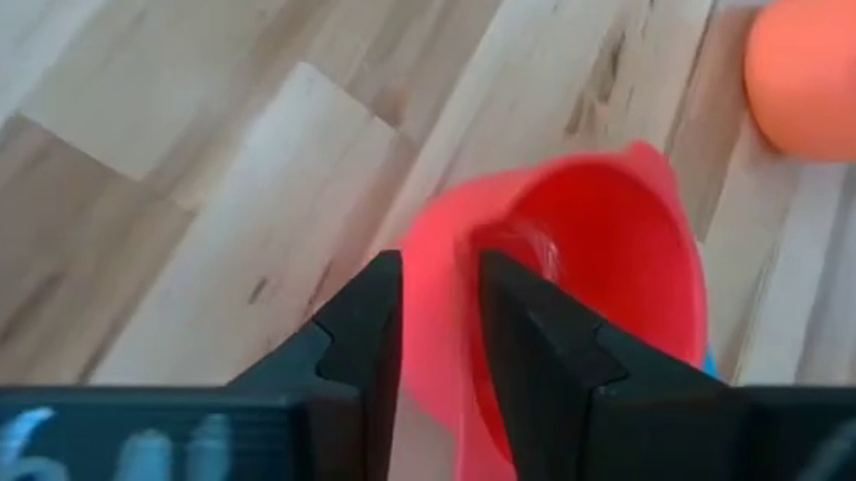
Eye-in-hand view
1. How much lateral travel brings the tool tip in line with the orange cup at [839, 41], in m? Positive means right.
0.160
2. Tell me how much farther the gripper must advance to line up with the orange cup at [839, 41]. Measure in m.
0.117
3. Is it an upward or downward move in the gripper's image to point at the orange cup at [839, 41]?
up
